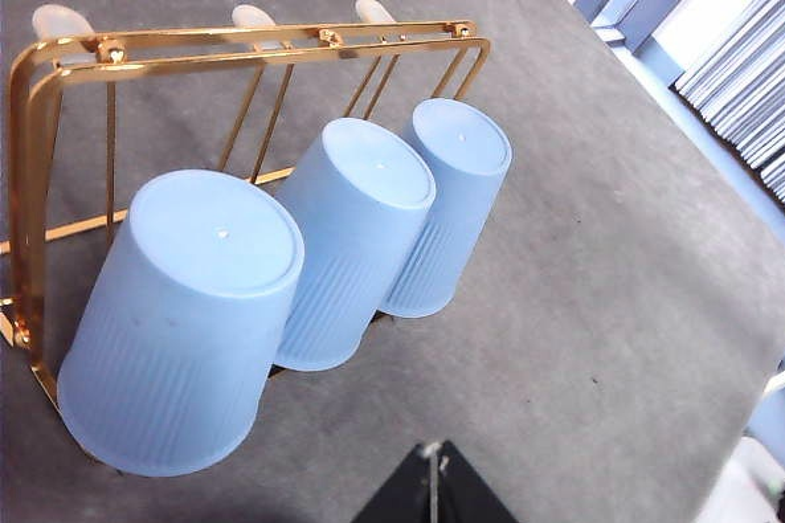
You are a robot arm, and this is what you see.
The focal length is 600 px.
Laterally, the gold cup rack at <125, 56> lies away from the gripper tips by 9.9 cm left.
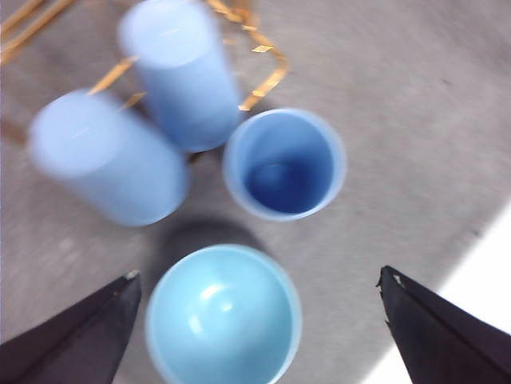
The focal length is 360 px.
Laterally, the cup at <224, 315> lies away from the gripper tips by 3.4 cm left.
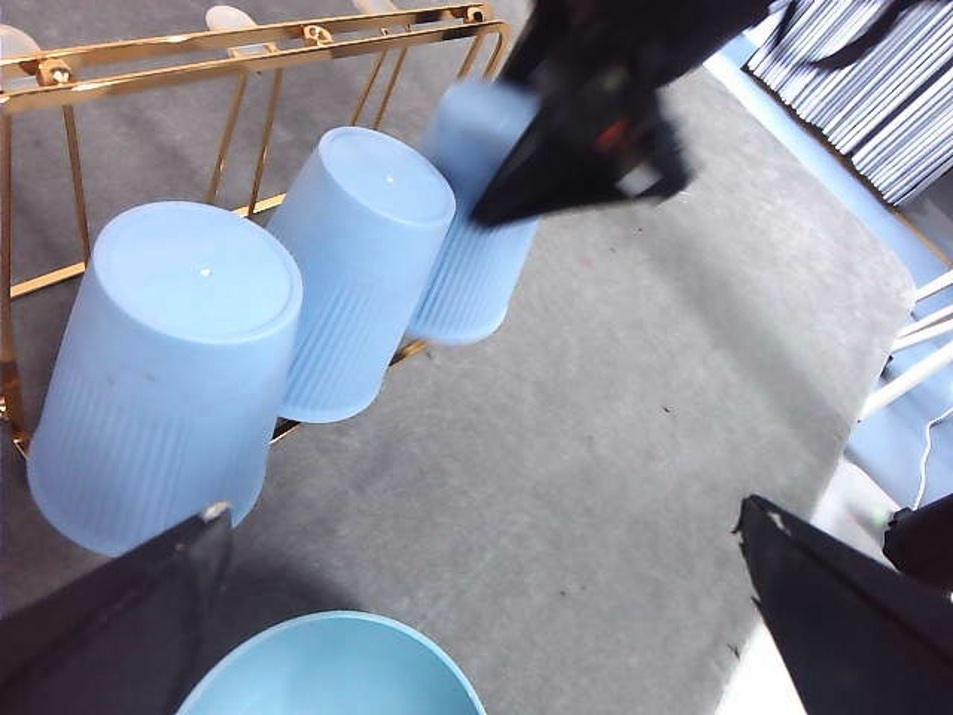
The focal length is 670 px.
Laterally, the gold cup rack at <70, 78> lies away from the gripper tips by 11.5 cm left.
